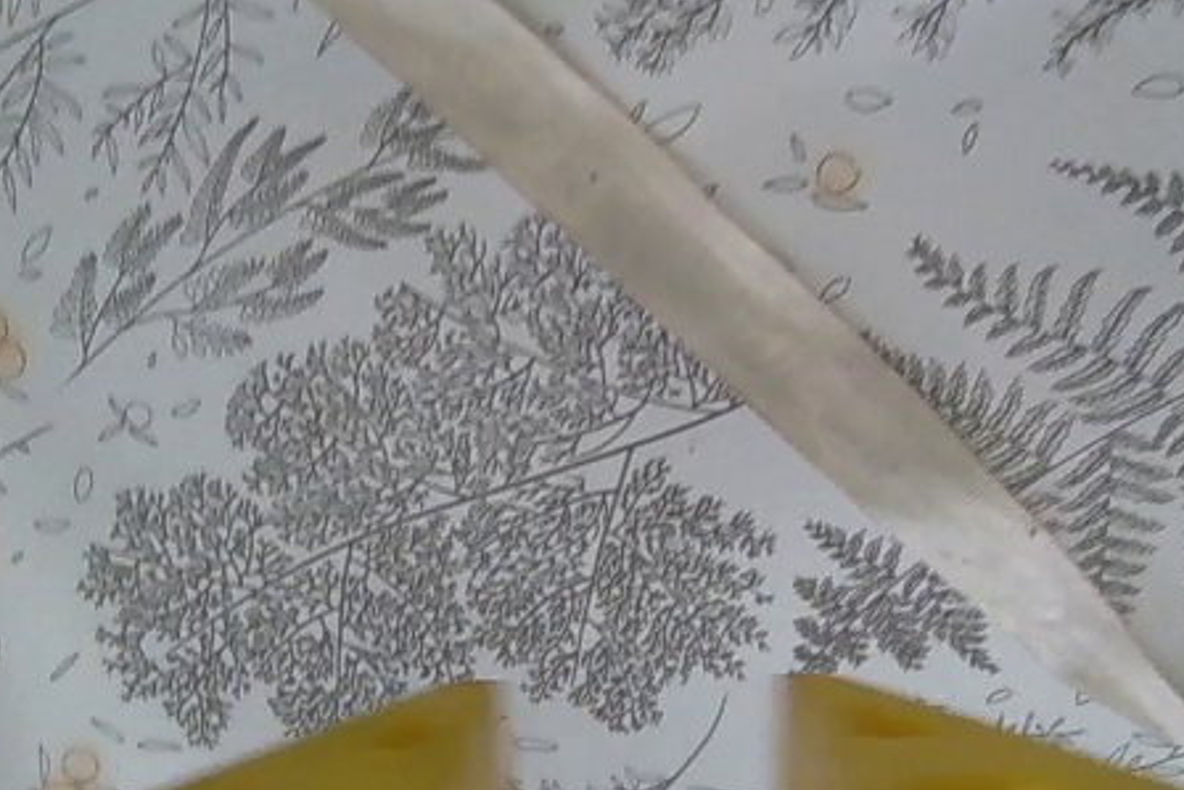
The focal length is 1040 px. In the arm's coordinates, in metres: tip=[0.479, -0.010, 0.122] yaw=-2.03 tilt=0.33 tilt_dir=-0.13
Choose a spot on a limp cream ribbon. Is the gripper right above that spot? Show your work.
Limp cream ribbon: pixel (416, 11)
Going straight down, the gripper lands at: (696, 444)
Error right in the picture ≈ -0.052 m
Error up in the picture ≈ 0.083 m
Picture right, in the arm's axes = (cos(yaw), sin(yaw)) = (cos(-2.03), sin(-2.03)) = (-0.443, -0.896)
Picture up, in the arm's axes = (-sin(yaw), cos(yaw)) = (0.896, -0.443)
Move = error right × picture right + error up × picture up = -0.052 × (-0.443, -0.896) + 0.083 × (0.896, -0.443) = (0.097, 0.010) m
Target = tip + move = (0.479, -0.010) + (0.097, 0.010) = (0.576, 0.000) m
Distance to move = √(0.097² + 0.010²) = 0.098 m
Lined up (within 0.02 m)? 0.098 ≥ 0.02, so no
